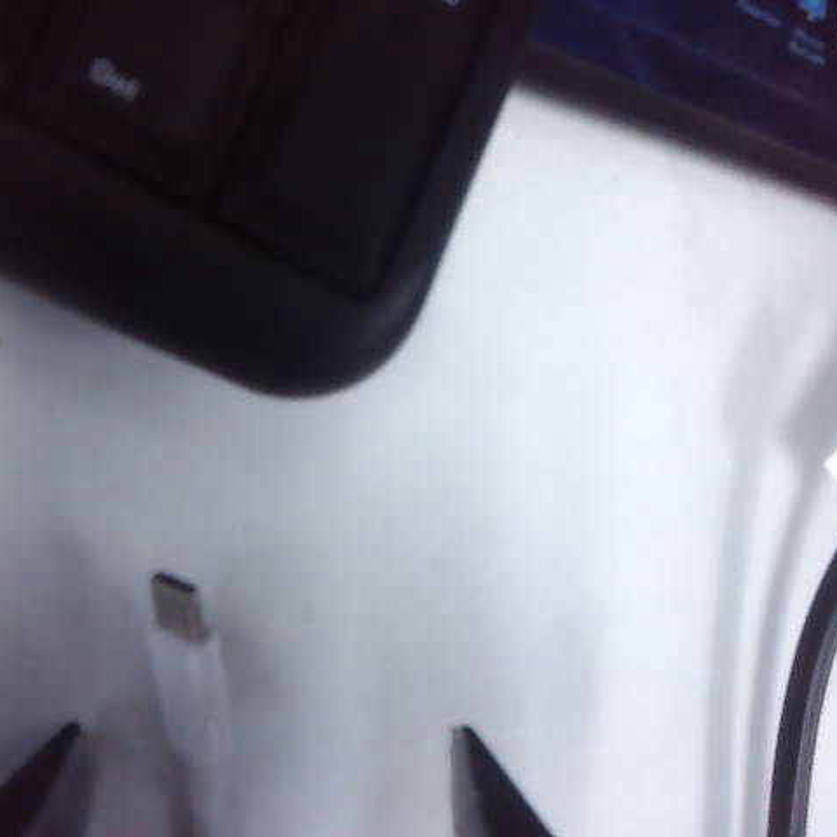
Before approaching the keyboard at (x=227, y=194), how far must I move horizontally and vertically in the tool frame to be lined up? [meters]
left 0.002 / up 0.061
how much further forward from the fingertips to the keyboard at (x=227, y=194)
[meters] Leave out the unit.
0.012
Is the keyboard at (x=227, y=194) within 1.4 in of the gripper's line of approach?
No.
